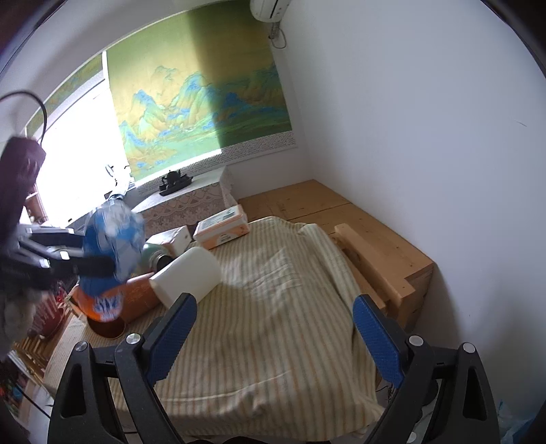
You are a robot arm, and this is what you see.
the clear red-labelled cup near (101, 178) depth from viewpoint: not found
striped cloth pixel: (273, 307)
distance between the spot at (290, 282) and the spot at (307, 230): 17.5 centimetres
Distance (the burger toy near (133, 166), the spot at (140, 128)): no burger toy in view
